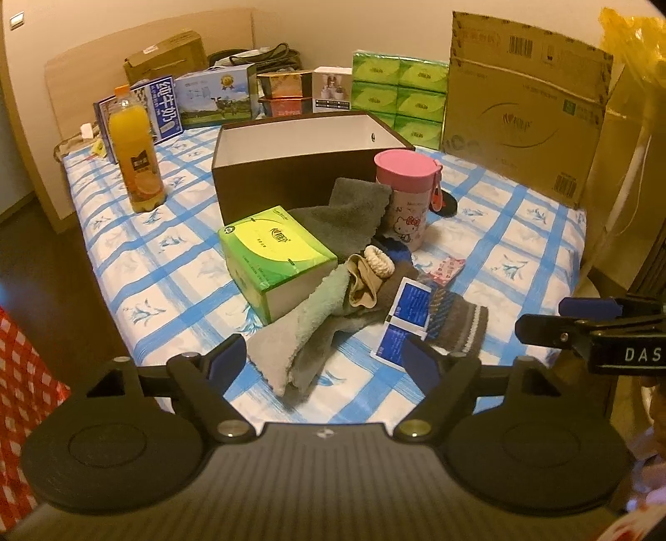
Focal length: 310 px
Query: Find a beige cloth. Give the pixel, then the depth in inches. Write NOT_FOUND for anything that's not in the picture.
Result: (x=362, y=283), 14 in
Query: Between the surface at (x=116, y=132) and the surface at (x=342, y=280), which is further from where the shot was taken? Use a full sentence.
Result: When the surface at (x=342, y=280) and the surface at (x=116, y=132) are compared by camera distance, the farther is the surface at (x=116, y=132).
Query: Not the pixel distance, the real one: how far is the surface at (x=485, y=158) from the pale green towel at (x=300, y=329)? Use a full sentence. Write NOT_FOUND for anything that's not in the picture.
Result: As the crow flies, the surface at (x=485, y=158) to the pale green towel at (x=300, y=329) is 27 in.
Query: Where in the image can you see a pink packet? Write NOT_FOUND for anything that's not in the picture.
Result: (x=448, y=271)
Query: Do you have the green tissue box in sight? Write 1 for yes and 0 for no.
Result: 1
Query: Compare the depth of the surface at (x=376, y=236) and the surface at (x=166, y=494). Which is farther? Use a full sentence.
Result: Between the surface at (x=166, y=494) and the surface at (x=376, y=236), the one that lies farther from the camera is the surface at (x=376, y=236).
